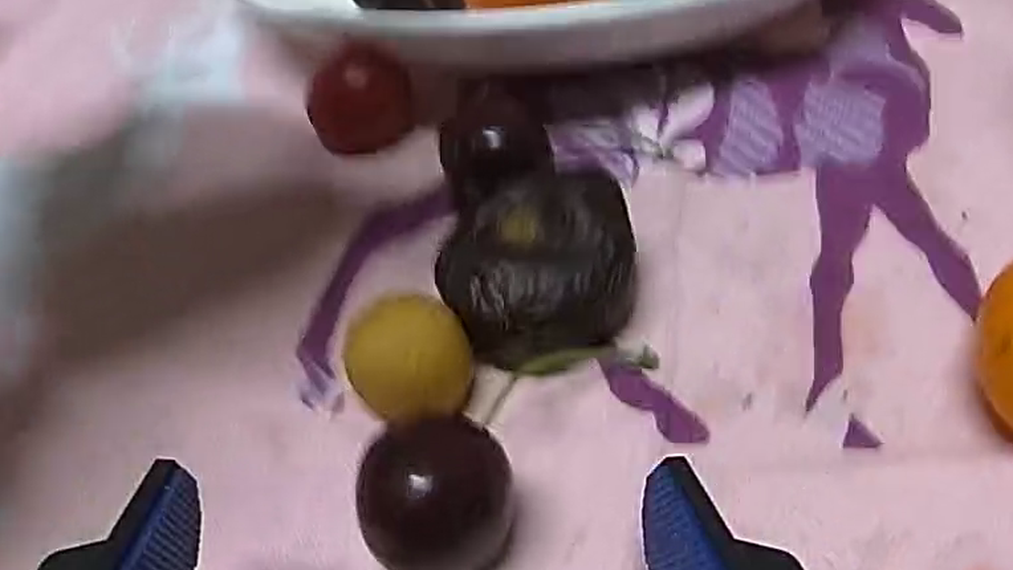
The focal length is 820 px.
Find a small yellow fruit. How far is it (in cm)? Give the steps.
Position in the image: (407, 357)
Edge pixels: (342, 367), (470, 345)
Apparent span = √((470 - 342)² + (367 - 345)²) = 130 px
Physical span ≈ 2.5 cm
Depth = focal length × physical span / apparent span = 820 × 2.5 / 130 = 15.8 cm
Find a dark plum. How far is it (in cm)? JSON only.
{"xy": [493, 145], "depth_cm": 18.9}
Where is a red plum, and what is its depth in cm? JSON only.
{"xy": [361, 98], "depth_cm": 22.1}
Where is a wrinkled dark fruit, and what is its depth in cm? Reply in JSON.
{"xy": [540, 264], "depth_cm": 16.1}
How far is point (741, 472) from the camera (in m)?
0.140
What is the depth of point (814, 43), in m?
0.219
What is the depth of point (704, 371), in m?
0.158
